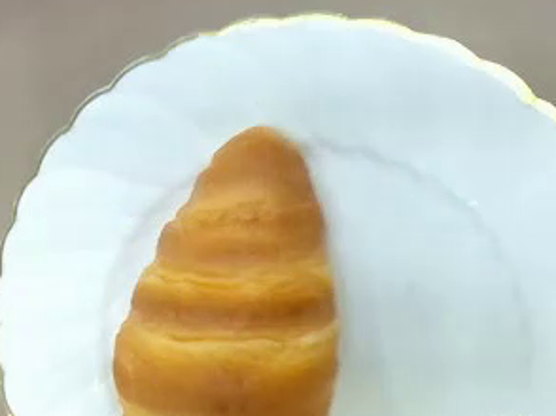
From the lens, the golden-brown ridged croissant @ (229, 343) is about 7.3 in away.
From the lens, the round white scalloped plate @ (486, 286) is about 8.1 in away.
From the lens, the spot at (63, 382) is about 9.1 in away.
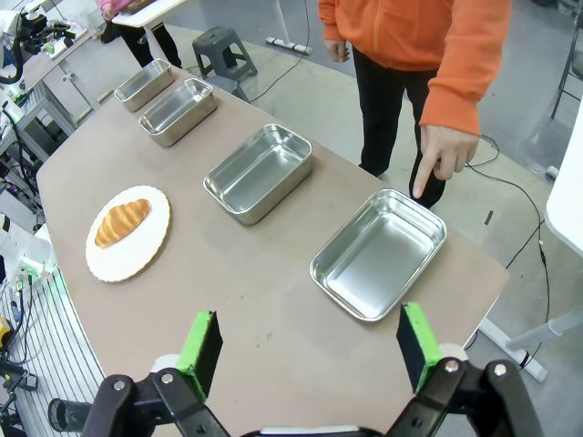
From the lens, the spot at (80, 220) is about 27.3 in away.
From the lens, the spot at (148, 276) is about 22.3 in away.
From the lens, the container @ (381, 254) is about 19.3 in away.
